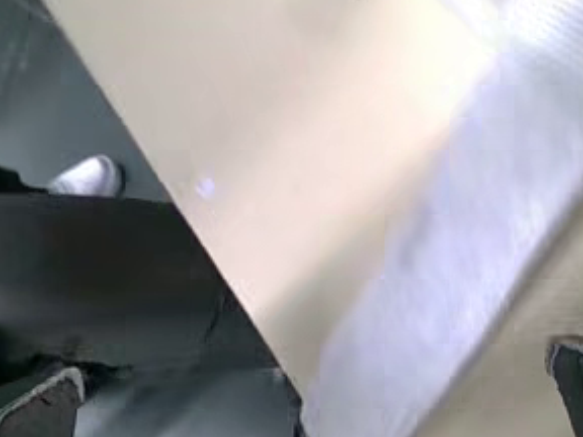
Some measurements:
measured depth of the spot at pixel (565, 395) (inches) = 4.4
measured depth of the spot at pixel (535, 21) (inches) = 6.3
nearest to cam (the spot at pixel (523, 340)|the spot at pixel (201, 100)) = spot at pixel (523, 340)
depth reading for the spot at pixel (373, 166) (inches) = 6.8
